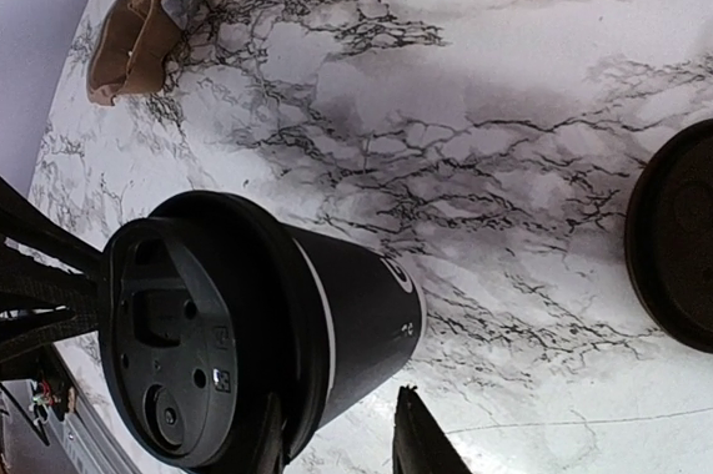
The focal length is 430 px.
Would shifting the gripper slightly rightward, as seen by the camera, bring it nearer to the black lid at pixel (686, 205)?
yes
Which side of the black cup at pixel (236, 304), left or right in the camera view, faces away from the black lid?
left
